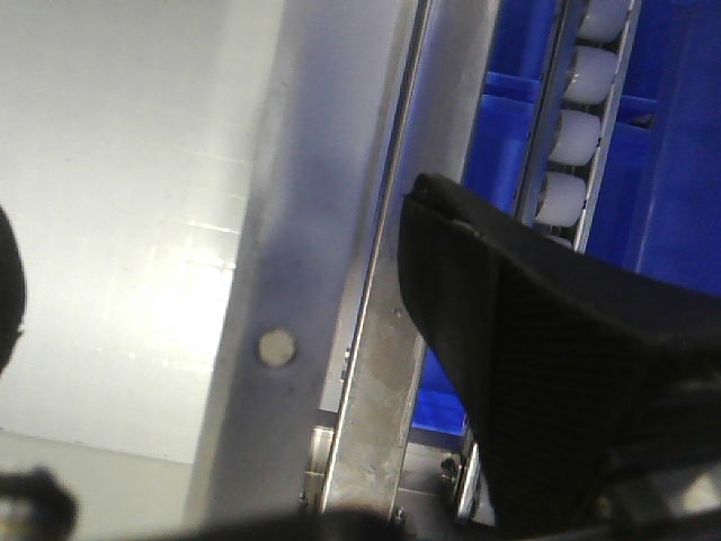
Q: Guess how far the surface at <542, 361> is from the lens. Measure in m. Reply in plain English.
A: Looks like 0.079 metres.
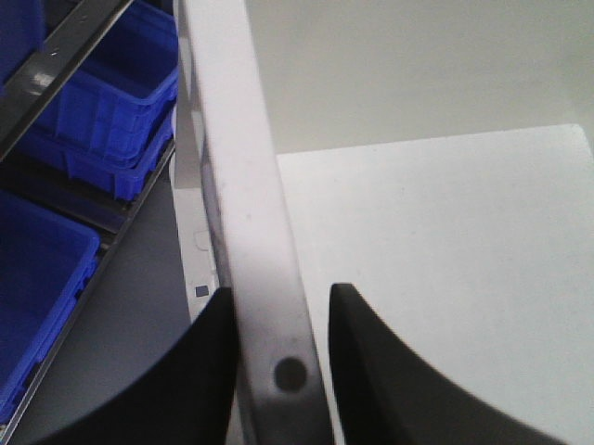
Q: Guess how far the surface at <96, 419> is from the lens. Measure in m. Reply in plain English.
A: Looks like 0.064 metres.
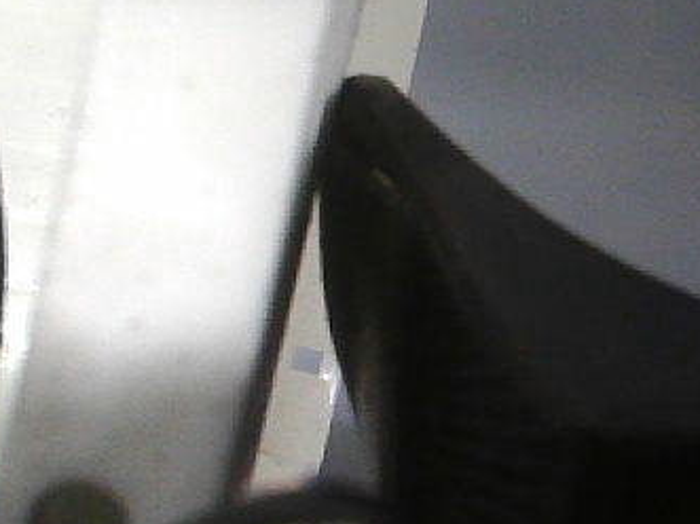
Q: Guess how far the surface at <290, 7> is from the lens. Measure in m. Reply in plain English.
A: Looks like 0.101 metres.
